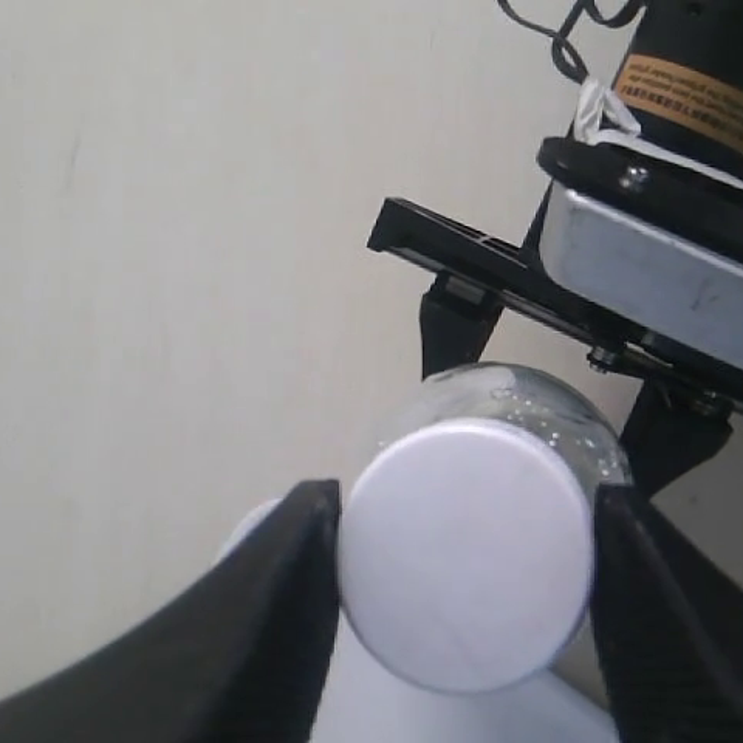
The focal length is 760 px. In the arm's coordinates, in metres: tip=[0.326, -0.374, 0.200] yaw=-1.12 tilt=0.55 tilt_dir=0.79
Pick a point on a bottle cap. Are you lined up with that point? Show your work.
Bottle cap: pixel (471, 558)
Going straight down, the gripper lands at: (476, 540)
Gap right in the image ≈ 0.002 m
Gap up in the image ≈ -0.001 m
Image right, in the arm's axes = (cos(yaw), sin(yaw)) = (cos(-1.12), sin(-1.12)) = (0.436, -0.900)
Image up, in the arm's axes = (-sin(yaw), cos(yaw)) = (0.900, 0.436)
Move = gap right * image right + gap up * image up = 0.002 * (0.436, -0.900) + (-0.001) * (0.900, 0.436) = (0.000, -0.002) m
New position = tip + move = (0.326, -0.374) + (0.000, -0.002) = (0.326, -0.376) m
Distance to move = sqrt(0.000^2 + (-0.002)^2) = 0.002 m
Lined up (within 0.02 m)? 0.002 < 0.02, so yes
